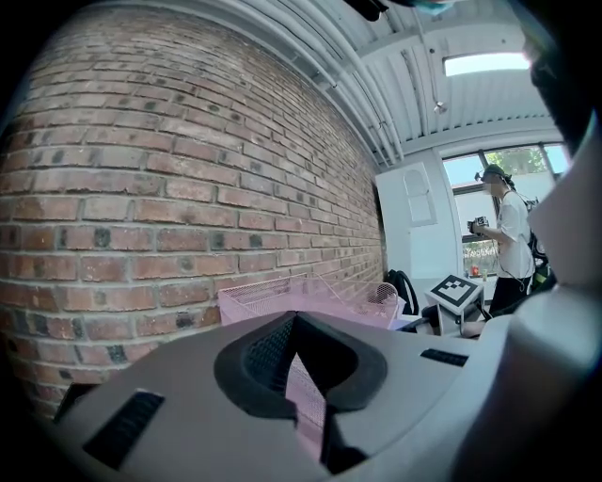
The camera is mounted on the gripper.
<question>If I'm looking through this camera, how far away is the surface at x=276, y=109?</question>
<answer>The surface at x=276, y=109 sits about 50.0cm away.</answer>
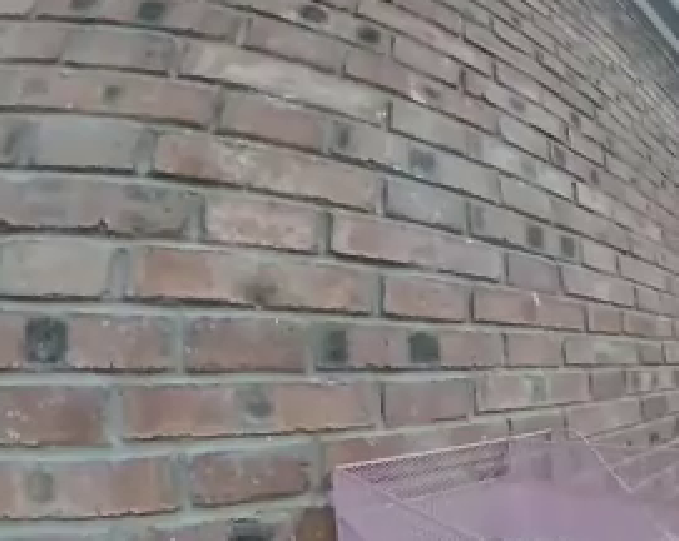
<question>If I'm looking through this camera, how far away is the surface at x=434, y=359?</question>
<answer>The surface at x=434, y=359 sits about 41.9cm away.</answer>
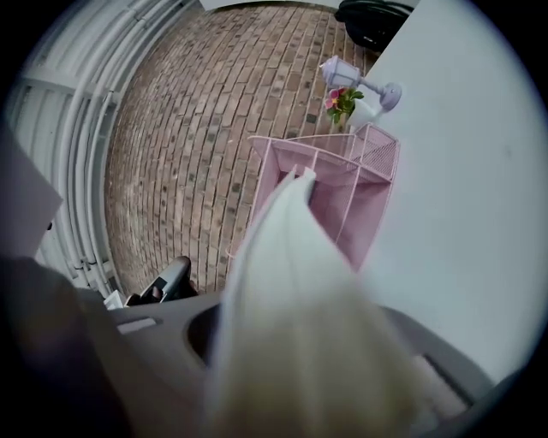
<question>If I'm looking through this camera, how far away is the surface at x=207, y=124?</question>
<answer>The surface at x=207, y=124 sits about 48.5cm away.</answer>
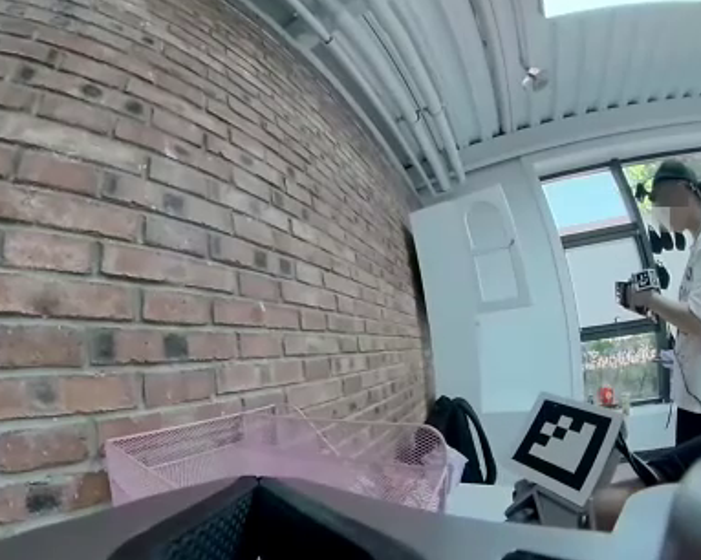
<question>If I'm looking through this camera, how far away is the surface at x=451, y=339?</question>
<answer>The surface at x=451, y=339 sits about 152.6cm away.</answer>
